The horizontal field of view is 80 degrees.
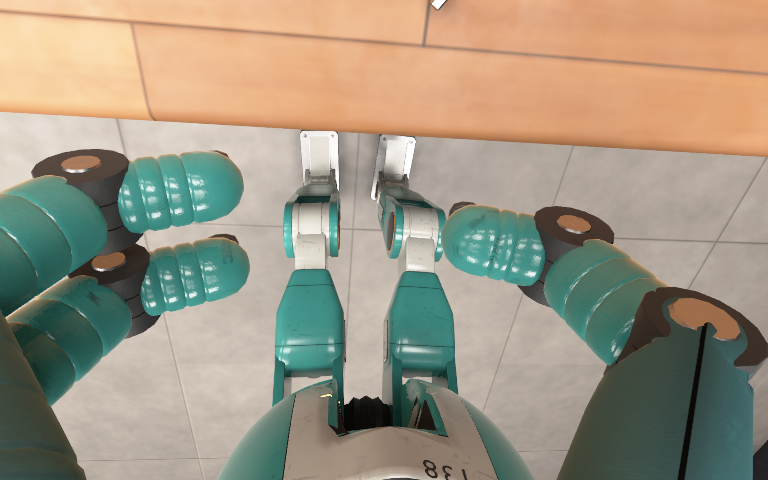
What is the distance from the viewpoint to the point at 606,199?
138.3 centimetres

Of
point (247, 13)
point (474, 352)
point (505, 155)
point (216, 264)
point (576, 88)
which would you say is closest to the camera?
point (216, 264)

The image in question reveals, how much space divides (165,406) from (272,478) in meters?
1.59

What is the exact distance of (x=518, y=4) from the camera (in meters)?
0.33

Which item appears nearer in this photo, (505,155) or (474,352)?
(505,155)

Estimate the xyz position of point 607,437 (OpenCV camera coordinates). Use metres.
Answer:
(0.030, 0.027, 0.062)

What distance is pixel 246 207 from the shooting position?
1.30 metres

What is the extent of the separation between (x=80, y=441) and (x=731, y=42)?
7.597ft

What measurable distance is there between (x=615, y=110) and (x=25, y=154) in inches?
53.76

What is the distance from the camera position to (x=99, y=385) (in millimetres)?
1667

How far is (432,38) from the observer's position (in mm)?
335

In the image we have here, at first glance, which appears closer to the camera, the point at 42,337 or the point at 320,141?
the point at 42,337

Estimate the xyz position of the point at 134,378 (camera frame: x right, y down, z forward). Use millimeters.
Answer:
(-906, 503, 1661)

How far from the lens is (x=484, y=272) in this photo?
11.0 centimetres

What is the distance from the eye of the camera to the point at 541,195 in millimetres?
1357

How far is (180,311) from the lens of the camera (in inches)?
59.07

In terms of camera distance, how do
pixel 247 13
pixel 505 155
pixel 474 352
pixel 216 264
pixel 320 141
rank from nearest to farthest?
pixel 216 264, pixel 247 13, pixel 320 141, pixel 505 155, pixel 474 352

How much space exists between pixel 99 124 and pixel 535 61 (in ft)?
3.78

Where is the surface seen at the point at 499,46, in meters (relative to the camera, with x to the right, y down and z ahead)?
(0.086, -0.145, 0.342)

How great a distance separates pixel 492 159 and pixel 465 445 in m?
0.96

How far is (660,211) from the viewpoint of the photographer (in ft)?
4.67

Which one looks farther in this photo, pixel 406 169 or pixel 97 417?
pixel 97 417

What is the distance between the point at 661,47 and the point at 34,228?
414 millimetres
